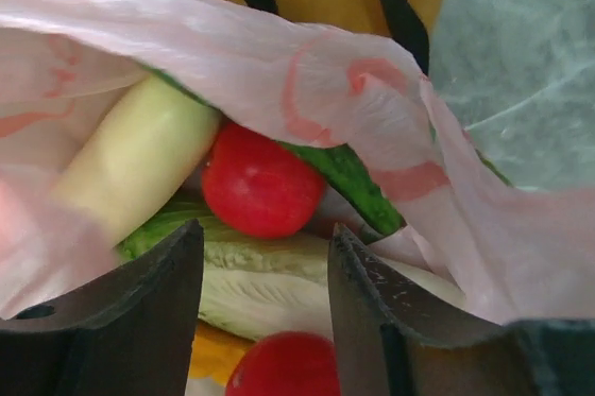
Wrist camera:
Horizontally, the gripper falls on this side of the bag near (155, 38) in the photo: right
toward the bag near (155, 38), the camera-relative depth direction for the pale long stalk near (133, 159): closer
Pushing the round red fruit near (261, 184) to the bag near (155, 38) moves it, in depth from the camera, closer
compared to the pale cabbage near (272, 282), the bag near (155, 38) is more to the left in this shot.
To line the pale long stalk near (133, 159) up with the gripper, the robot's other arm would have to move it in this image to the right.
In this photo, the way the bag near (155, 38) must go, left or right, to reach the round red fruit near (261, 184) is right.
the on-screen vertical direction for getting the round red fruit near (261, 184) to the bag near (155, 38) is up
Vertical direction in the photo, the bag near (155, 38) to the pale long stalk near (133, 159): down.
